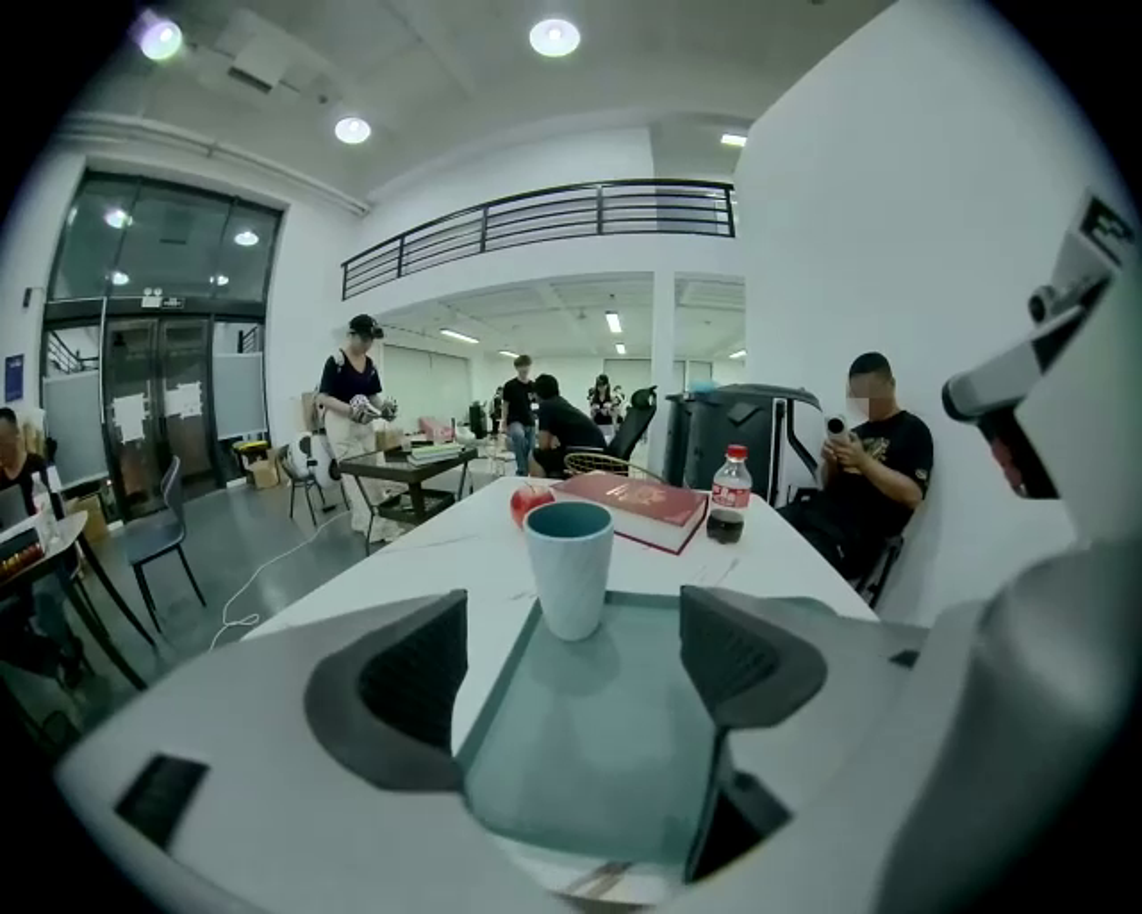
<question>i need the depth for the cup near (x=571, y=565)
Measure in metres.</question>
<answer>Close to 0.203 metres.</answer>
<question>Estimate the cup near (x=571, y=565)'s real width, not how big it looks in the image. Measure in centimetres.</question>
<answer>It measures about 6.3 centimetres.</answer>
